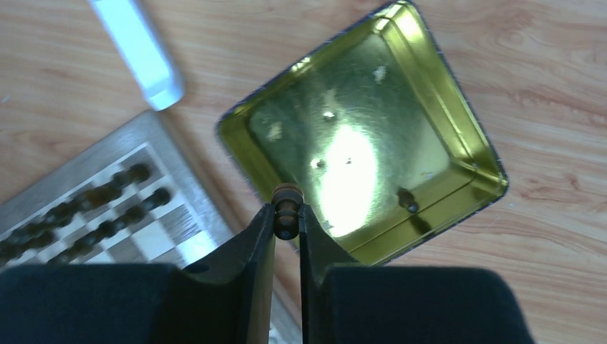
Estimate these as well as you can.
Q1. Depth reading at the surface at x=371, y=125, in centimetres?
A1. 27.6 cm.

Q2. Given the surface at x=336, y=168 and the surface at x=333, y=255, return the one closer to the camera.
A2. The surface at x=333, y=255.

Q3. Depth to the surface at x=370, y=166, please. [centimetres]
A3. 28.4 cm.

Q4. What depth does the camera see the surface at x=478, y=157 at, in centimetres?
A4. 26.1 cm.

